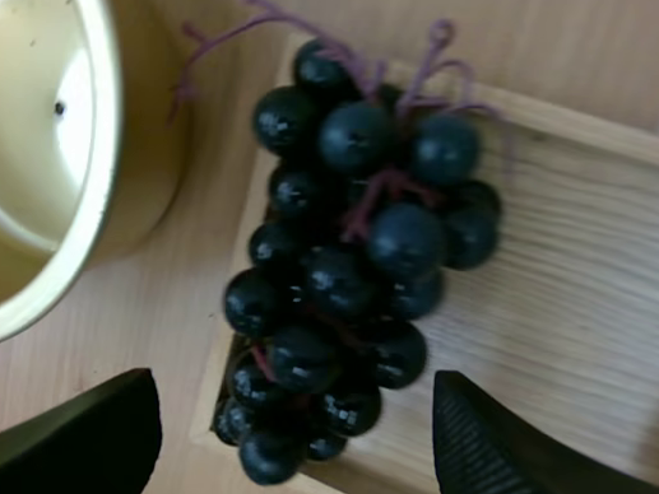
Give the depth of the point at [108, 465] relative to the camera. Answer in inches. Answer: 3.7
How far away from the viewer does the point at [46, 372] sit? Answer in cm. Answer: 25.7
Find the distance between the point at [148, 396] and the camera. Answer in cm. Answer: 11.2
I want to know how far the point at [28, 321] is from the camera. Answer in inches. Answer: 6.1
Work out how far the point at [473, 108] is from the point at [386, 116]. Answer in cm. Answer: 3.1
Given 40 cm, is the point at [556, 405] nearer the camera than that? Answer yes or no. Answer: yes
